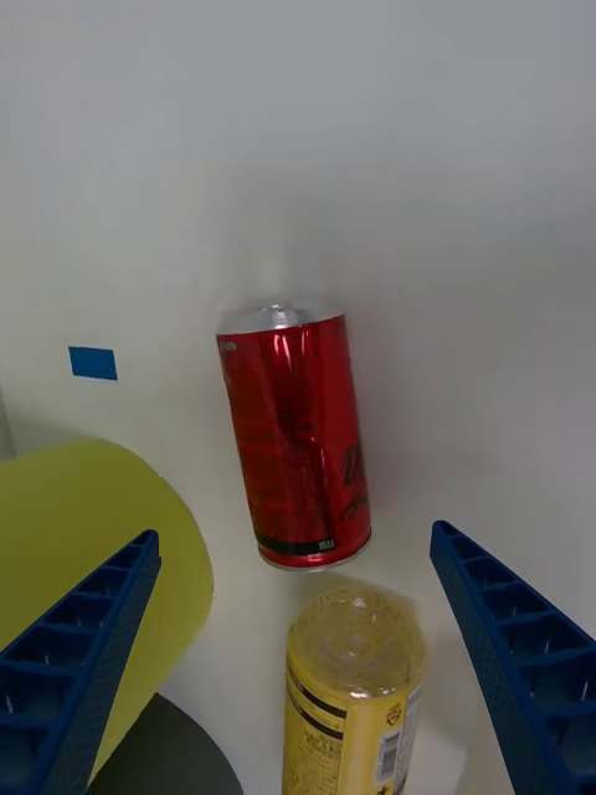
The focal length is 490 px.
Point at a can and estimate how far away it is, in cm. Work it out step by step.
Location: (296, 439)
Opposite edges: (238, 446), (358, 426)
Size in the image = sqrt((358 - 238)^2 + (446 - 426)^2) = 122 px
Actual size ≈ 4.9 cm
Distance = focal length * actual size / size in the image = 490 * 4.9 / 122 = 19.7 cm
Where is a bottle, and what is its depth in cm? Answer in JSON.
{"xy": [348, 696], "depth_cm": 19.3}
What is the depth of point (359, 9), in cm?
17.6
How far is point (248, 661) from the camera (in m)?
0.310
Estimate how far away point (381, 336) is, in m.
0.208
